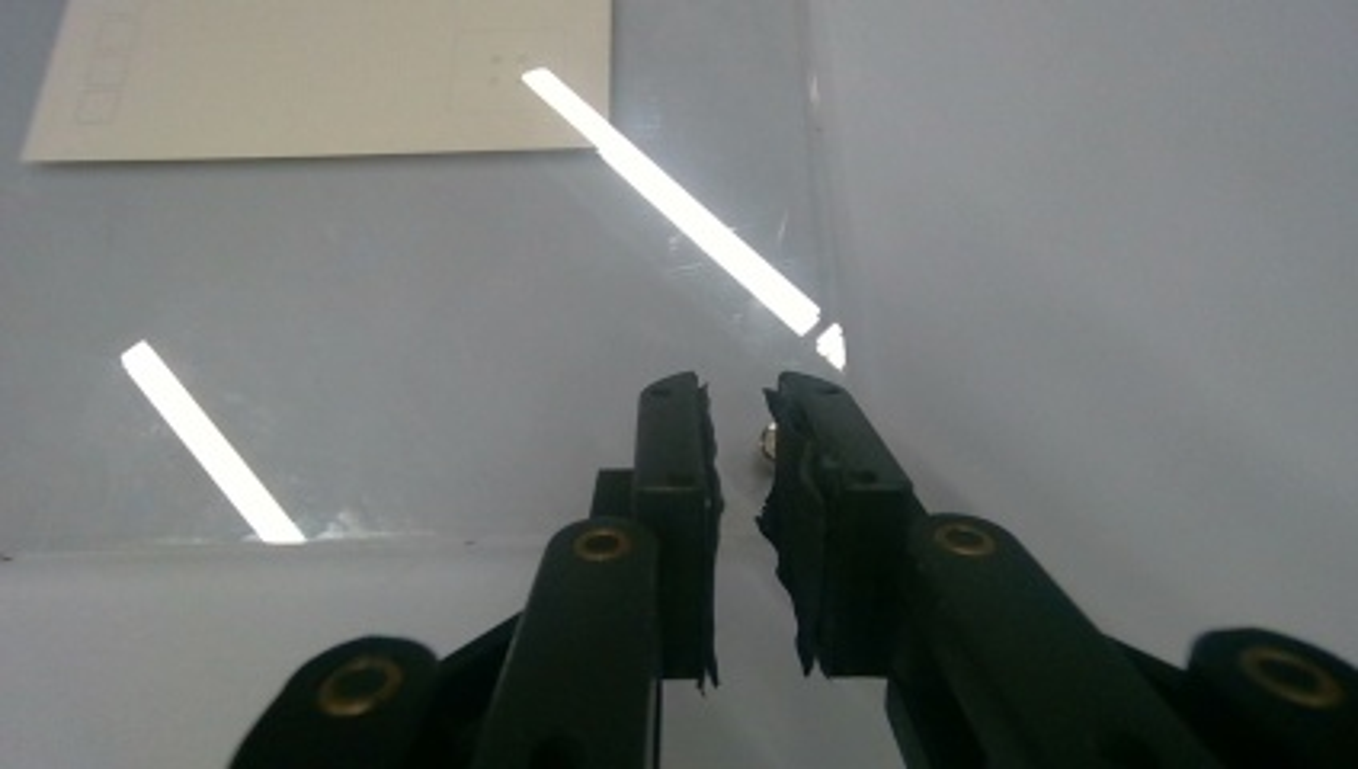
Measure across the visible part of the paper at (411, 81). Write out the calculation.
Physical size ≈ 13.6 cm
Opposite edges: (46, 80), (610, 83)
Size in pixels = √((610 − 46)² + (83 − 80)²) = 564 px
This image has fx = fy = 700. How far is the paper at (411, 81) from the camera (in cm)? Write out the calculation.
Depth = focal length × physical size ÷ size in pixels = 700 × 13.6 ÷ 564 = 16.9 cm
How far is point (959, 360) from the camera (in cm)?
14.5
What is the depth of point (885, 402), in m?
0.142
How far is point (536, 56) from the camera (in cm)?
16.8
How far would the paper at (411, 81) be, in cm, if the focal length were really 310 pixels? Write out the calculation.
Depth = focal length × physical size ÷ size in pixels = 310 × 13.6 ÷ 564 = 7.5 cm
